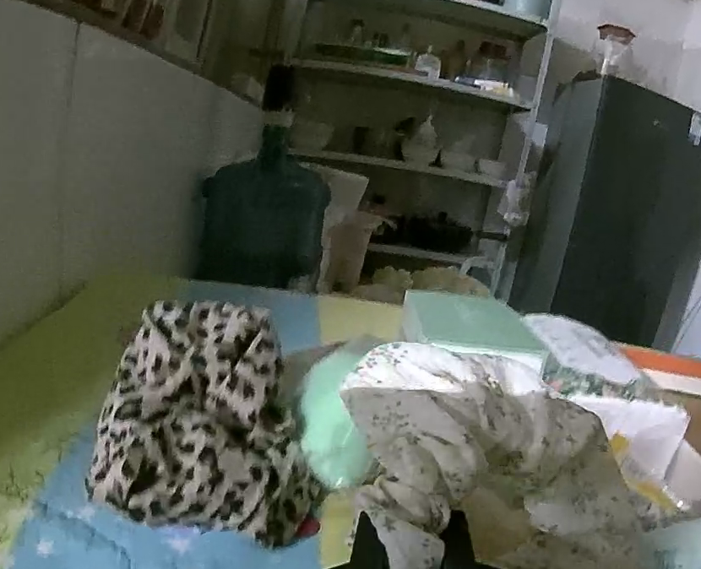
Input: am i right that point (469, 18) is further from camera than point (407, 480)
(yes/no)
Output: yes
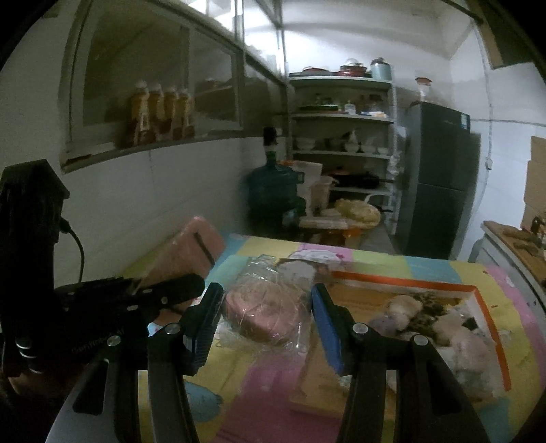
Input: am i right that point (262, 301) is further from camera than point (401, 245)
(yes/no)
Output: no
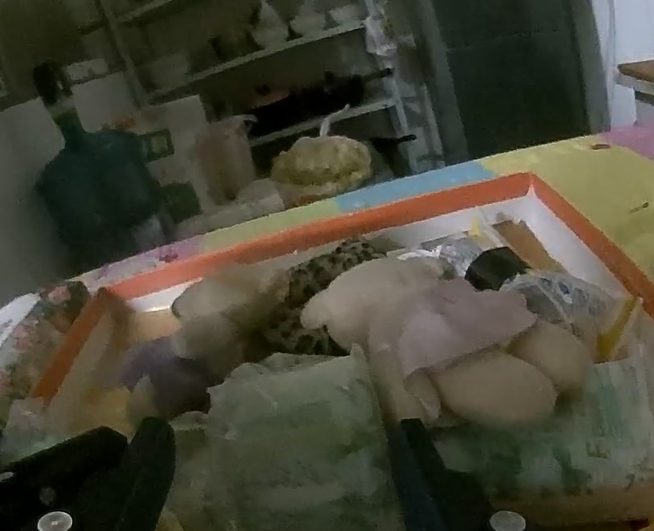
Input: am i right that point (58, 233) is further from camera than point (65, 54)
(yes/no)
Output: no
